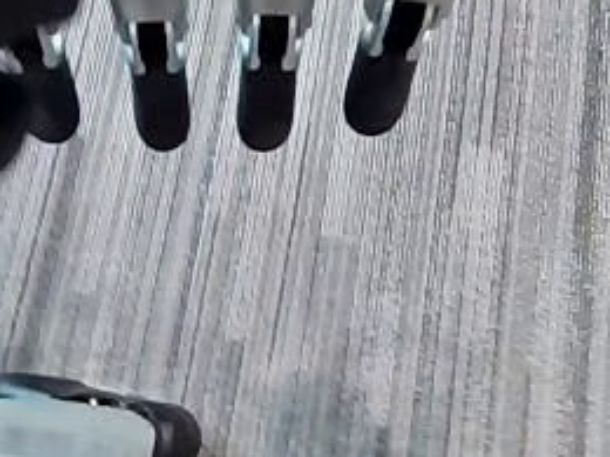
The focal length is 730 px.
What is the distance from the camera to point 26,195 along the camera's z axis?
552 millimetres

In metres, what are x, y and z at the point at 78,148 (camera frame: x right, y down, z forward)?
(-0.176, -0.062, 0.567)

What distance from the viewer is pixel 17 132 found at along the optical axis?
7.3 cm

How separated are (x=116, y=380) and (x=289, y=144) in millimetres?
225

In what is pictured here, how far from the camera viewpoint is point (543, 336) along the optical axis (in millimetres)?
540

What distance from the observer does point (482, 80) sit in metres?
0.610

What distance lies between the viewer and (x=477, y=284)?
551 mm

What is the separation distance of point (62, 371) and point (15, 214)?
127 mm

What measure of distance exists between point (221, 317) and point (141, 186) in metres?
0.121

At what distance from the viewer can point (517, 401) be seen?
1.715ft

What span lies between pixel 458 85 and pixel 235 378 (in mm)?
293

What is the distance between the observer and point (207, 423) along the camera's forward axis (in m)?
0.503

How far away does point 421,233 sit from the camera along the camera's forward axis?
563 mm

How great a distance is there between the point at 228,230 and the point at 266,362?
0.342ft

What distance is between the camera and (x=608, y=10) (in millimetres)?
637

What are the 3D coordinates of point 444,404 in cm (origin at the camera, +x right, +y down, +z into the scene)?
(9.8, 12.5, 51.9)

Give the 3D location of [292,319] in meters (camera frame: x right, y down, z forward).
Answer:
(-0.010, 0.067, 0.533)

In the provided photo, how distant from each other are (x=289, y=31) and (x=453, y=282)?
16.06 inches
